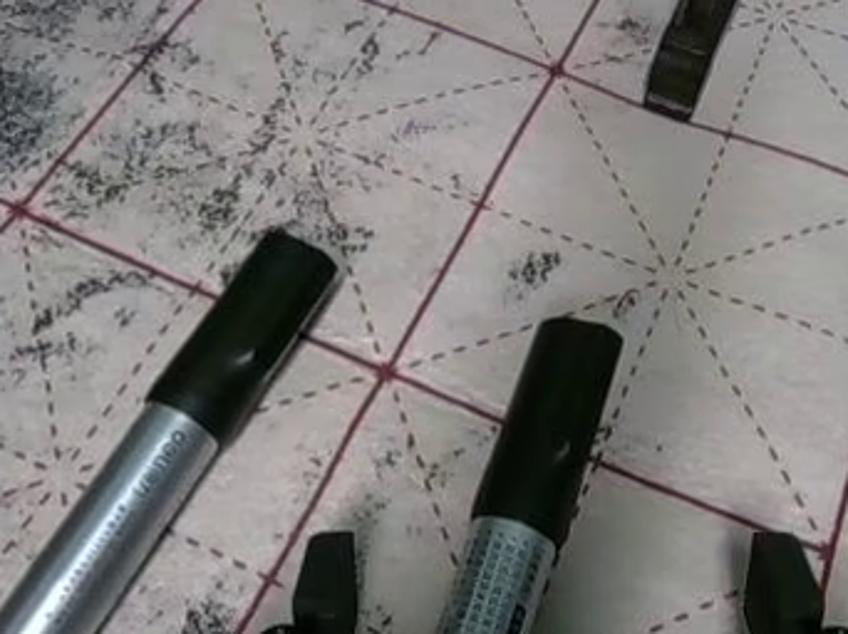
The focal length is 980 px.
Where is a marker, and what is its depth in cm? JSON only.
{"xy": [202, 402], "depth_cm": 19.2}
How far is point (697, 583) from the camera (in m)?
0.189
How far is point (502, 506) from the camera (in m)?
0.181
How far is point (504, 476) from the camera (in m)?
0.185
